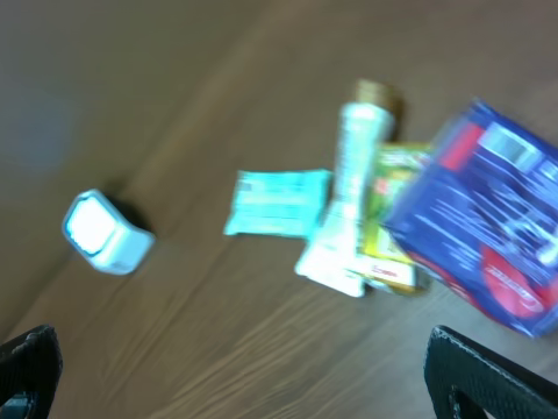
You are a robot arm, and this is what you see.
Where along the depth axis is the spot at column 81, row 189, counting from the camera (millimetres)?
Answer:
Approx. 647 millimetres.
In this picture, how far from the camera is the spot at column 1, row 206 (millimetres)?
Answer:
Approx. 590 millimetres.
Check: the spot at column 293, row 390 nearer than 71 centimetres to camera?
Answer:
Yes.
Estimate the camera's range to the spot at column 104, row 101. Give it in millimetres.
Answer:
Approx. 549 millimetres.
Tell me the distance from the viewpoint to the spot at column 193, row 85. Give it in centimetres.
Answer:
Approx. 60.6 centimetres.
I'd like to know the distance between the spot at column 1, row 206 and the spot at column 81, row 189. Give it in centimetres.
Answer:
Approx. 13.1 centimetres.
